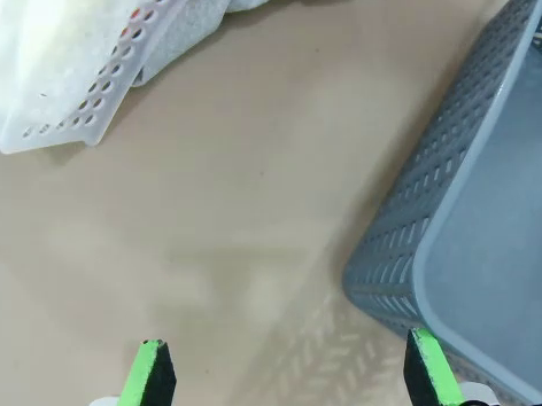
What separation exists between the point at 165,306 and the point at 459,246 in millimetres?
193

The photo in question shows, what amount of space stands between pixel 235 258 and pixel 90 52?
5.52 inches

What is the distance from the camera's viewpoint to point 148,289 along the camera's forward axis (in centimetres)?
23.6

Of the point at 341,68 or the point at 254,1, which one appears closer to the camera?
the point at 254,1

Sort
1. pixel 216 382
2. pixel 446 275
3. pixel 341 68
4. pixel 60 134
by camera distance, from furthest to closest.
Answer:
1. pixel 341 68
2. pixel 446 275
3. pixel 216 382
4. pixel 60 134

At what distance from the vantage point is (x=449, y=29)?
29.7 centimetres

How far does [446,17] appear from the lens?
0.982 feet

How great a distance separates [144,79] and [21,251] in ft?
0.434

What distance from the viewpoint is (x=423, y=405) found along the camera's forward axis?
10.5cm

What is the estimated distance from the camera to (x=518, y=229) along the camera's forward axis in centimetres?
26.9

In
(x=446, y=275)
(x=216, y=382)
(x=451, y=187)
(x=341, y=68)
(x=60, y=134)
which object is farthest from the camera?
(x=341, y=68)

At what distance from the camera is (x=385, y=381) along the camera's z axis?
0.787 ft

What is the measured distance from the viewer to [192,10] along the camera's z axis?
9.06 inches

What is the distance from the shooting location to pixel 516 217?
0.270 metres

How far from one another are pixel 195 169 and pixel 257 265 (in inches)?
2.72

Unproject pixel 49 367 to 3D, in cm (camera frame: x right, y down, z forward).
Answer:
(-13.8, 9.7, 21.9)

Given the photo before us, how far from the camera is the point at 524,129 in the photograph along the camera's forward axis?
286 millimetres

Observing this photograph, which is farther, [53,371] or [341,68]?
[341,68]

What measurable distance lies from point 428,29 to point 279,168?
0.552 ft

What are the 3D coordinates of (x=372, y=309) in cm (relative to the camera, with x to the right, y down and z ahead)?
(5.4, 5.7, 21.5)

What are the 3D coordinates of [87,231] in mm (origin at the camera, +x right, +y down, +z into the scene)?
(-111, 15, 238)
